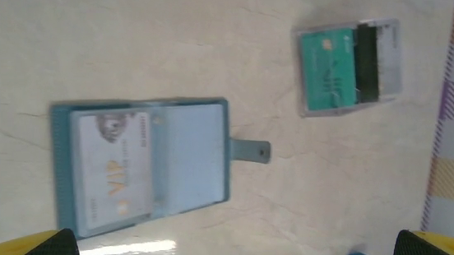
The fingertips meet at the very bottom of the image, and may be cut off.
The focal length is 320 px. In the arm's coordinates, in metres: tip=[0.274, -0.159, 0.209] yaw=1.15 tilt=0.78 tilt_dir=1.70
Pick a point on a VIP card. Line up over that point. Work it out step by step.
VIP card: pixel (115, 178)
Spot straight below the gripper: (71, 161)
Gap right in the picture: about 0.031 m
Gap up in the picture: about -0.018 m
Picture right, in the arm's axes = (cos(yaw), sin(yaw)) = (cos(1.15), sin(1.15)) = (0.408, 0.913)
Picture up, in the arm's axes = (-sin(yaw), cos(yaw)) = (-0.913, 0.408)
Move = gap right * picture right + gap up * picture up = 0.031 * (0.408, 0.913) + (-0.018) * (-0.913, 0.408) = (0.029, 0.021) m
Goal = tip + move = (0.274, -0.159) + (0.029, 0.021) = (0.303, -0.138) m
Length of the move = sqrt(0.029^2 + 0.021^2) = 0.036 m
Lined up before moving (within 0.02 m)? 0.036 >= 0.02, so no
